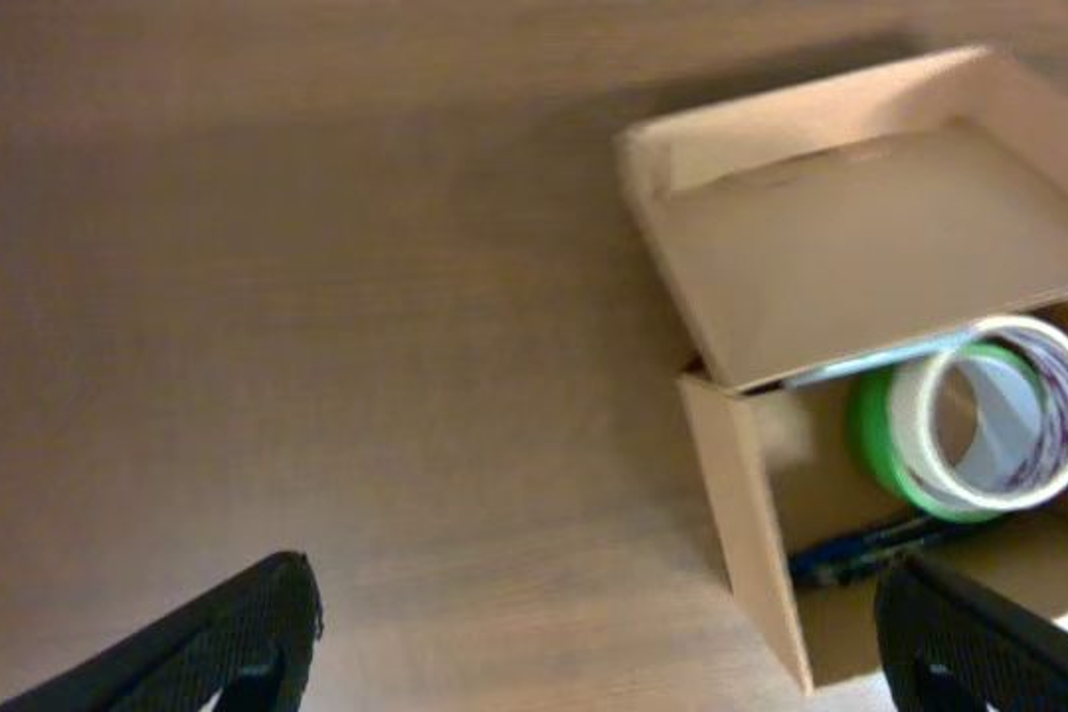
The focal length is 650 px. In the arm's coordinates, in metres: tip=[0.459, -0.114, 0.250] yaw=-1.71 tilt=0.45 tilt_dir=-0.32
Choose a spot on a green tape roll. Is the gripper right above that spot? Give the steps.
Green tape roll: at (869, 432)
Where the gripper would land: (566, 410)
Error right in the picture ≈ 0.155 m
Error up in the picture ≈ -0.008 m
Picture right, in the arm's axes = (cos(yaw), sin(yaw)) = (cos(-1.71), sin(-1.71)) = (-0.139, -0.990)
Picture up, in the arm's axes = (-sin(yaw), cos(yaw)) = (0.990, -0.139)
Move = error right × picture right + error up × picture up = 0.155 × (-0.139, -0.990) + (-0.008) × (0.990, -0.139) = (-0.029, -0.152) m
New position = tip + move = (0.459, -0.114) + (-0.029, -0.152) = (0.430, -0.266) m
Distance to move = √((-0.029)² + (-0.152)²) = 0.155 m
Lined up (within 0.02 m)? 0.155 ≥ 0.02, so no
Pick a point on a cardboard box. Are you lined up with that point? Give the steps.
Cardboard box: at (890, 200)
Where the gripper would land: (566, 410)
Error right in the picture ≈ 0.156 m
Error up in the picture ≈ 0.108 m
Picture right, in the arm's axes = (cos(yaw), sin(yaw)) = (cos(-1.71), sin(-1.71)) = (-0.139, -0.990)
Picture up, in the arm's axes = (-sin(yaw), cos(yaw)) = (0.990, -0.139)
Move = error right × picture right + error up × picture up = 0.156 × (-0.139, -0.990) + 0.108 × (0.990, -0.139) = (0.085, -0.169) m
New position = tip + move = (0.459, -0.114) + (0.085, -0.169) = (0.544, -0.283) m
Distance to move = √(0.085² + (-0.169)²) = 0.189 m
Lined up (within 0.02 m)? 0.189 ≥ 0.02, so no
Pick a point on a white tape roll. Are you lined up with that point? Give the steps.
White tape roll: at (1031, 447)
Where the gripper would land: (566, 410)
Error right in the picture ≈ 0.227 m
Error up in the picture ≈ -0.013 m
Picture right, in the arm's axes = (cos(yaw), sin(yaw)) = (cos(-1.71), sin(-1.71)) = (-0.139, -0.990)
Picture up, in the arm's axes = (-sin(yaw), cos(yaw)) = (0.990, -0.139)
Move = error right × picture right + error up × picture up = 0.227 × (-0.139, -0.990) + (-0.013) × (0.990, -0.139) = (-0.044, -0.223) m
New position = tip + move = (0.459, -0.114) + (-0.044, -0.223) = (0.415, -0.337) m
Distance to move = √((-0.044)² + (-0.223)²) = 0.227 m
Lined up (within 0.02 m)? 0.227 ≥ 0.02, so no
